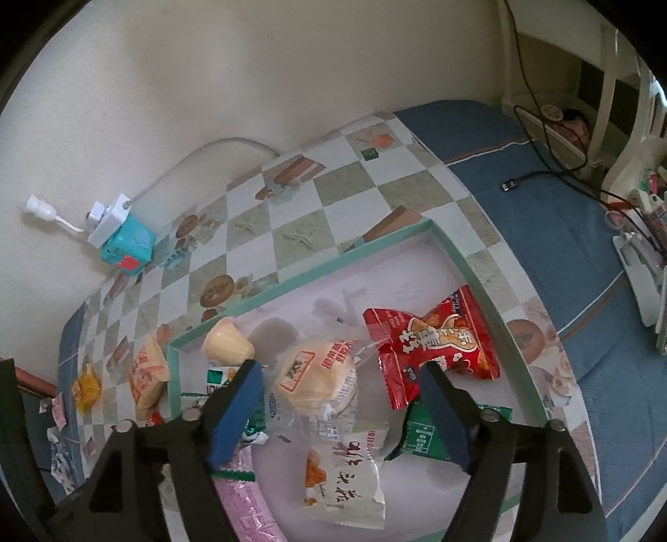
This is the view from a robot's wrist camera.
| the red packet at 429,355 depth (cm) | 14.7 |
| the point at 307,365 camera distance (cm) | 15.8 |
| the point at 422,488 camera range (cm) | 14.1 |
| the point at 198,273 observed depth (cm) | 30.2 |
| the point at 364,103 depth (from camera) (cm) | 32.6 |
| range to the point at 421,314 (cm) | 19.9 |
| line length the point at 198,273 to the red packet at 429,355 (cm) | 29.2 |
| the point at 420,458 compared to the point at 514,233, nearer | point at 420,458 |
